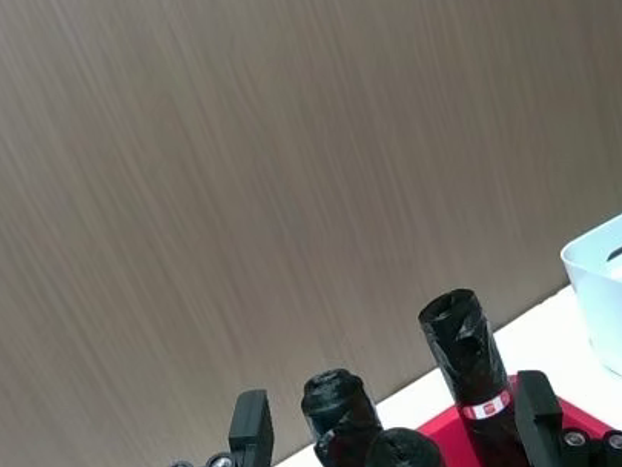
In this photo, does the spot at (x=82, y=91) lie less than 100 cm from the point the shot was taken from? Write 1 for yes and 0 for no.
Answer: 1
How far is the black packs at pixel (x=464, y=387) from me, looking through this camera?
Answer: I'd say 40.2 cm.
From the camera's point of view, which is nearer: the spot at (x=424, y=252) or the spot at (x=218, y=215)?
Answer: The spot at (x=218, y=215) is closer.
